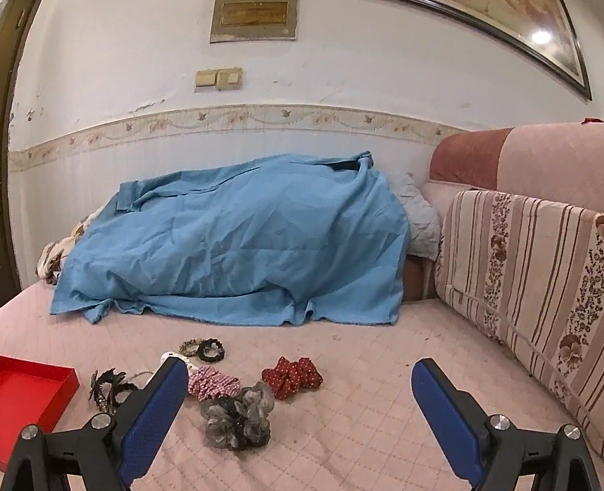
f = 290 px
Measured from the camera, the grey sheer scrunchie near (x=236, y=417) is 316 millimetres away.
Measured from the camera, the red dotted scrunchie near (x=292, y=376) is 410 millimetres away.
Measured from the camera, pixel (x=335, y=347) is 549 millimetres away.
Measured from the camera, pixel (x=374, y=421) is 350 millimetres away.
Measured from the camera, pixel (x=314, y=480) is 253 millimetres away.
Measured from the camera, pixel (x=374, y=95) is 963 millimetres away.
